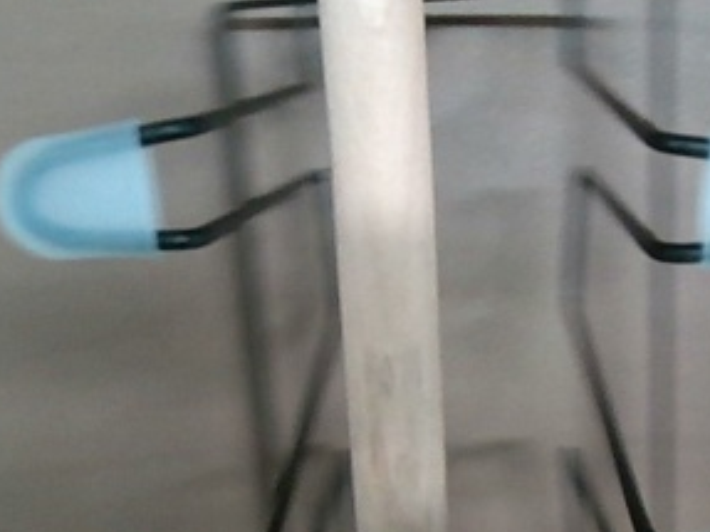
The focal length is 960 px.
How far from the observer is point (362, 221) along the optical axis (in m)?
0.128

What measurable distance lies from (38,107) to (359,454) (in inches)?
8.78

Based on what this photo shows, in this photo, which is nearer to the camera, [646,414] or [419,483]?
[419,483]

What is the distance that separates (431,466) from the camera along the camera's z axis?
0.133m

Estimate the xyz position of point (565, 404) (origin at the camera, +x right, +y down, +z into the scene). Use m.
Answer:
(0.076, 0.050, 0.337)

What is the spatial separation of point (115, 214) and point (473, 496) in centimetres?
21.8

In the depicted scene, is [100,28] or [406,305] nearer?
[406,305]

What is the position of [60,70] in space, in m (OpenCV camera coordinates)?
(-0.091, -0.061, 0.319)

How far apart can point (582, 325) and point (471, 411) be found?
5.0 centimetres

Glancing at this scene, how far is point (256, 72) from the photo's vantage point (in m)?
0.320

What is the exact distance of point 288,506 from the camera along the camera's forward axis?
333 millimetres

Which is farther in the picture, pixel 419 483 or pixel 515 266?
pixel 515 266

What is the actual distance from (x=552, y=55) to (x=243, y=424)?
163mm

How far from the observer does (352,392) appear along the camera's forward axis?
0.134 m

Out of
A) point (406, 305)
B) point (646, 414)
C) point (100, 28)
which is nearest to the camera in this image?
point (406, 305)

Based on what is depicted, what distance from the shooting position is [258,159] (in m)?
0.323

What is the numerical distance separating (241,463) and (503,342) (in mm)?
100

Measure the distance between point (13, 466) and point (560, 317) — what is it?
193mm

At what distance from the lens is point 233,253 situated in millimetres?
326

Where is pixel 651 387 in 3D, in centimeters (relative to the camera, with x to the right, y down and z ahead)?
(10.8, 4.4, 33.7)

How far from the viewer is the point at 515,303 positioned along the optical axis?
332mm

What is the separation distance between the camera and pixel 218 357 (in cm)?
33.0

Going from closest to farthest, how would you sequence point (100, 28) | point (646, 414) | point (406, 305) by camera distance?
1. point (406, 305)
2. point (100, 28)
3. point (646, 414)
